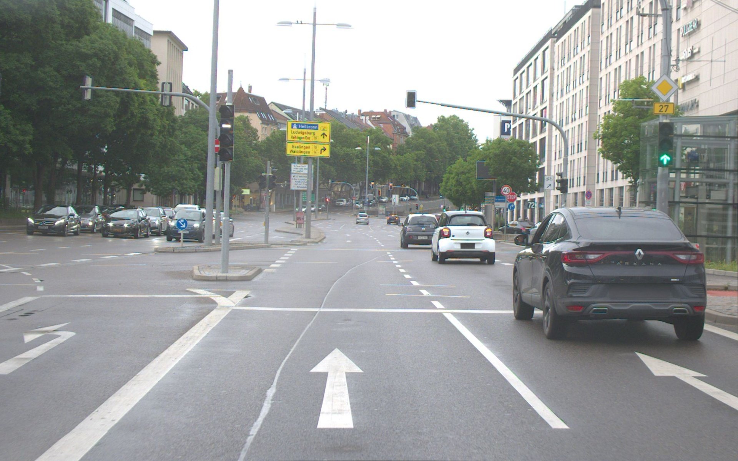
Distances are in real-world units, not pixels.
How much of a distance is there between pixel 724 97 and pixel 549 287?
62368 mm

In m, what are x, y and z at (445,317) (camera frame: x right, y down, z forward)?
(1.12, 1.30, 18.63)

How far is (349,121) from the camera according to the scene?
76.4 m

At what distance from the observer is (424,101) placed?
54.4 m

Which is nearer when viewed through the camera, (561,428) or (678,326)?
(561,428)

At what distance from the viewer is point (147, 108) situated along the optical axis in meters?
78.0

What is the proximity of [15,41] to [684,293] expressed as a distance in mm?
65141

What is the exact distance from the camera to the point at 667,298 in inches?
557

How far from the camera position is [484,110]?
54.5 meters

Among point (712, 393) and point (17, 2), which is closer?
point (712, 393)

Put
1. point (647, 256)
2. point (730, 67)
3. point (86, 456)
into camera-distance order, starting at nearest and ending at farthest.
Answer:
point (86, 456), point (647, 256), point (730, 67)

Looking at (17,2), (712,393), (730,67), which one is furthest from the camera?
(730,67)

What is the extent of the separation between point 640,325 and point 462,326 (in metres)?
2.76

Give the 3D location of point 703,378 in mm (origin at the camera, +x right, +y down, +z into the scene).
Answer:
(3124, 1406, 12212)

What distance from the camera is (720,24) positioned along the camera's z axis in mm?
76914

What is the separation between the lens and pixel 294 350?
46.5 feet

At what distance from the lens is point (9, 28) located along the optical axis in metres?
73.7

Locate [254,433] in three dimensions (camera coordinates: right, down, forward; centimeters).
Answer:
(-79, 145, 926)

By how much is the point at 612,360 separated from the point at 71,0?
214ft

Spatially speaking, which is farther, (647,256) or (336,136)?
(336,136)

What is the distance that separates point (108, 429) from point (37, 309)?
1027 cm

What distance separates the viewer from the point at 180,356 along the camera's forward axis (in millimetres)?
13459

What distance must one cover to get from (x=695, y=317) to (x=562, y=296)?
1.66 m
